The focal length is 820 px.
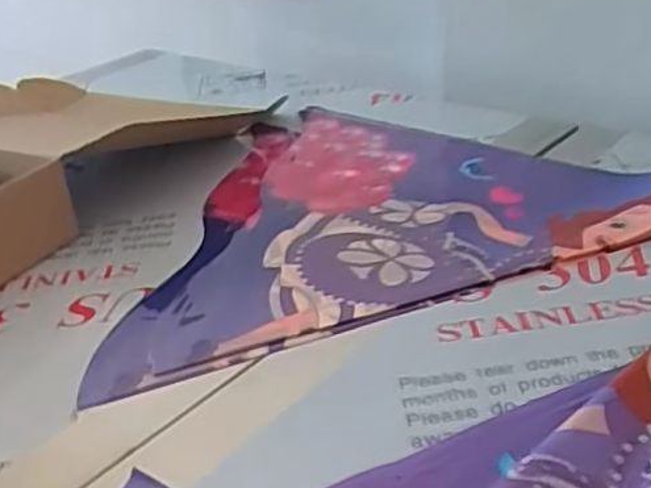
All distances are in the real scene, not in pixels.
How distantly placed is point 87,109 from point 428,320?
2.149ft

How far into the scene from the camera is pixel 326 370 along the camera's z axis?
57.4 cm

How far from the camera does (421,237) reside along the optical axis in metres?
0.712

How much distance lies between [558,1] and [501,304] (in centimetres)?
86.2

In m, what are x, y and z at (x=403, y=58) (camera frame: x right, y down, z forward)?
(0.136, -0.325, 1.423)

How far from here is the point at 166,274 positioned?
0.720m

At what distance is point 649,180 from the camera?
0.727 m

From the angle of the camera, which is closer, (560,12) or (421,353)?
(421,353)

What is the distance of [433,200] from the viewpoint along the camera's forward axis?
0.775 metres

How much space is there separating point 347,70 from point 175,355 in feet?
3.076

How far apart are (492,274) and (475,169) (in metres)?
0.197

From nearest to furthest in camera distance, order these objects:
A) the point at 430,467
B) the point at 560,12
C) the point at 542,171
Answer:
the point at 430,467 → the point at 542,171 → the point at 560,12

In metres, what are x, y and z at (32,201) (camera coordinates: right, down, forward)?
(-0.265, -0.038, 0.762)

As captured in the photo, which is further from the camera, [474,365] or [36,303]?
[36,303]

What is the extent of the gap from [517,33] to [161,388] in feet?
3.380

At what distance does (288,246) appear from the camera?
2.355 feet

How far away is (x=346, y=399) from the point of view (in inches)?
21.21

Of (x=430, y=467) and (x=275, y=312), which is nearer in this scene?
(x=430, y=467)

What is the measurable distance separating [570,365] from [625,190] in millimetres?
249

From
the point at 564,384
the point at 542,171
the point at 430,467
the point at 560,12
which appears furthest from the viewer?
the point at 560,12

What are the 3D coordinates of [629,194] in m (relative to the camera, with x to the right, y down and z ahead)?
(0.272, -0.045, 0.714)

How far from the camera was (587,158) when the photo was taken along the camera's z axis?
83.5cm

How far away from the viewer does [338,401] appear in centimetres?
53.8
